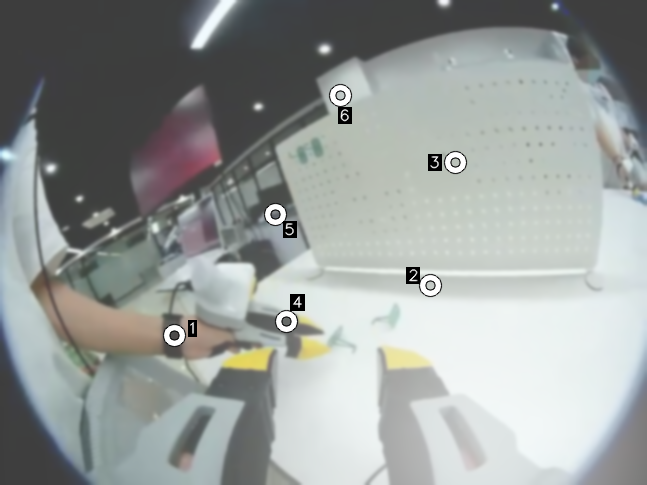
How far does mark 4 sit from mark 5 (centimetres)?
About 286.7cm.
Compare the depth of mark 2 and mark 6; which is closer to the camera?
Mark 2 is in front.
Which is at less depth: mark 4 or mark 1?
Mark 1 is in front.
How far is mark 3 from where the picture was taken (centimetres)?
Roughly 28.1cm.
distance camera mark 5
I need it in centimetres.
The camera is 300.9cm from mark 5.
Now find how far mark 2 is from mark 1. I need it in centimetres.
About 42.1cm.
